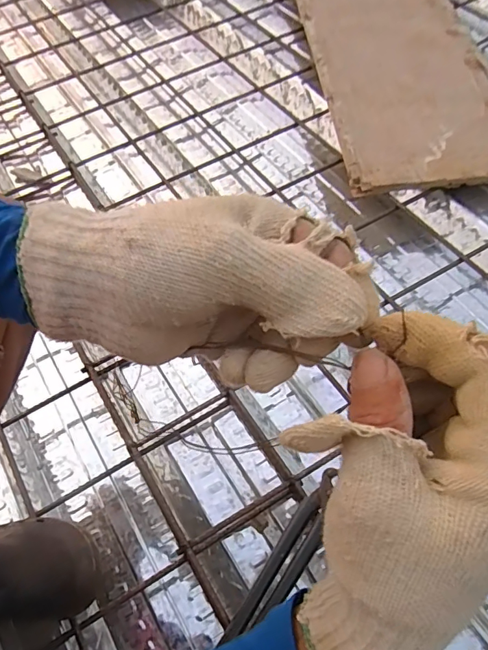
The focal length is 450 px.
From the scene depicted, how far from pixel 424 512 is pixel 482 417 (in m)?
0.041

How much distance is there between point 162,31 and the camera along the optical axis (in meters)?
1.354

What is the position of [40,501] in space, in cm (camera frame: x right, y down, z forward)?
(-28.8, 25.1, 59.8)

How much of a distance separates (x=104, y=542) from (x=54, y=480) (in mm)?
122

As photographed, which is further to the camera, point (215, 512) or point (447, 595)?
point (215, 512)

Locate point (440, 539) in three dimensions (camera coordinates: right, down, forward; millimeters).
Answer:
(72, 80, 164)

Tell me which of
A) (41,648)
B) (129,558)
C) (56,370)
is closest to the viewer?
(41,648)

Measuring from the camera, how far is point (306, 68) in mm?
1112

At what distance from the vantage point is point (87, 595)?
18.40 inches

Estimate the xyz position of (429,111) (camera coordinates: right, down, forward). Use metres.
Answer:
(0.343, -0.393, 0.927)

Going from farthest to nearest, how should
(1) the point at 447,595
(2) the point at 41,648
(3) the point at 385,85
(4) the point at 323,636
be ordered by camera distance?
(3) the point at 385,85 → (2) the point at 41,648 → (4) the point at 323,636 → (1) the point at 447,595

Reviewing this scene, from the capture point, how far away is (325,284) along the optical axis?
0.639 feet

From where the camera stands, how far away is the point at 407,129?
899 millimetres

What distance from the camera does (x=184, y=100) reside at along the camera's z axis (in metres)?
1.119

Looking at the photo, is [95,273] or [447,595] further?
[95,273]

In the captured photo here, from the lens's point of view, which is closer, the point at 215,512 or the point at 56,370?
the point at 215,512

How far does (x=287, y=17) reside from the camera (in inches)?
50.57

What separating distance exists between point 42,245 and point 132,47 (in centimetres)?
120.9

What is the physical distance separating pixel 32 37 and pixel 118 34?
0.386 metres

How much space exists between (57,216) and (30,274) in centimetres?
2.9

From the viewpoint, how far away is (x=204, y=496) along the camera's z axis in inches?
22.66

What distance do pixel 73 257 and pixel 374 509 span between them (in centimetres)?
16.2

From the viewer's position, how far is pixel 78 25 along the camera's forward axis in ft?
4.283
